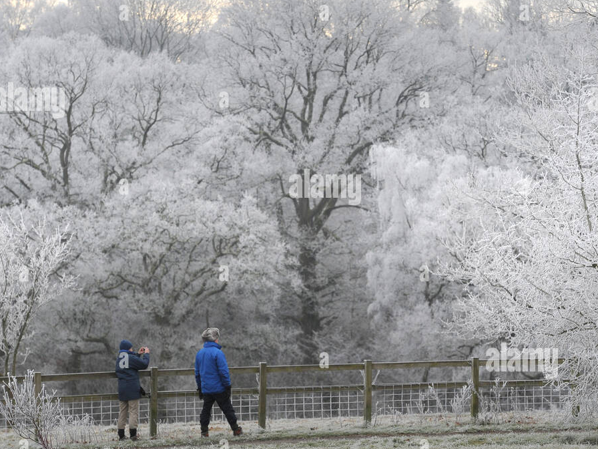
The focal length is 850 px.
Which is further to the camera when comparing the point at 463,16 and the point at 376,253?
the point at 463,16

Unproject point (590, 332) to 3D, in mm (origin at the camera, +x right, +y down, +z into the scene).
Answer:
(3402, 1256, 9768)

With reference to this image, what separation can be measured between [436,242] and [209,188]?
952 cm

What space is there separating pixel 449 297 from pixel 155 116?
13.0m

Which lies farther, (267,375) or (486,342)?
(267,375)

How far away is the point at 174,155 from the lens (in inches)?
1194

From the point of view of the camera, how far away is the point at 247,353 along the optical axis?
2822 centimetres

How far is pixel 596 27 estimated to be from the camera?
60.4 ft

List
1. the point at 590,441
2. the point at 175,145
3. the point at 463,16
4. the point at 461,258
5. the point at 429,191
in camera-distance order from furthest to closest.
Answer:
the point at 463,16 > the point at 175,145 > the point at 429,191 > the point at 461,258 > the point at 590,441

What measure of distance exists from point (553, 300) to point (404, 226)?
15.4 meters

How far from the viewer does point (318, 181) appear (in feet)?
104

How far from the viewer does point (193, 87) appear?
32.3m

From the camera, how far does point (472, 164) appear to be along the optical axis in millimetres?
25215

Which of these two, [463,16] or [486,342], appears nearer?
[486,342]

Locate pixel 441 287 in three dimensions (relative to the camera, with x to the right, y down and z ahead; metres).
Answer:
(4.26, 1.89, 25.21)

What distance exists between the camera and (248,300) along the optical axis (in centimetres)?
2804

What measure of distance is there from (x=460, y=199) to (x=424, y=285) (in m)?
4.20

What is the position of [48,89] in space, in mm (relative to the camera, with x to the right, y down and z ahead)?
(-8440, -4557, 28760)

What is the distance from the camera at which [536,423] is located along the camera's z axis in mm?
12348

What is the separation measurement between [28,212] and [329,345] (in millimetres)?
11023

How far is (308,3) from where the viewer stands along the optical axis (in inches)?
1297

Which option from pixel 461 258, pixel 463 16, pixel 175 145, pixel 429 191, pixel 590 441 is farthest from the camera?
pixel 463 16

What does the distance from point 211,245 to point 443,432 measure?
53.4ft
